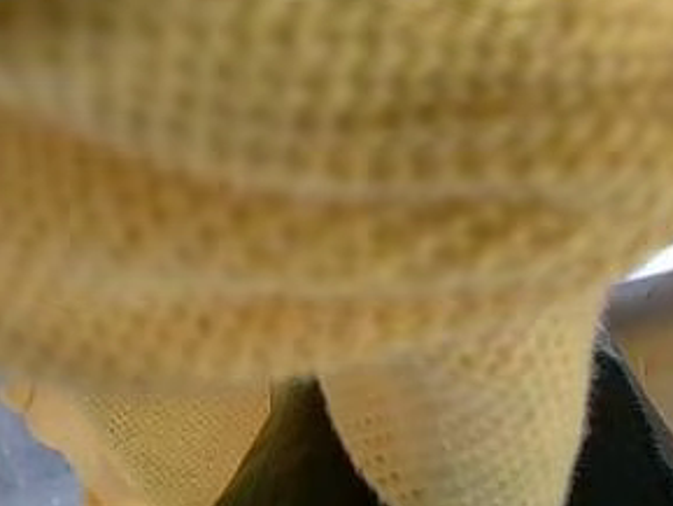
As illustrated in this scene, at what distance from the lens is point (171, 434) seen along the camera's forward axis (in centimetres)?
10.5

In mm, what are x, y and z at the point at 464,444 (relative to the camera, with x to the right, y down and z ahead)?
(8, 12, 57)

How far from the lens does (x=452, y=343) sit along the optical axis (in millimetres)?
54

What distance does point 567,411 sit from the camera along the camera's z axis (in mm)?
58

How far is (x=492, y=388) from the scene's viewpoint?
0.055m

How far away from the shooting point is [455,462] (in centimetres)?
5.8

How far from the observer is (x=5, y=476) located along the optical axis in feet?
2.172

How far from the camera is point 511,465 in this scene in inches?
2.27

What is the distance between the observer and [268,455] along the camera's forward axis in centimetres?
6.5

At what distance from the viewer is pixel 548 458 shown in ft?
0.191
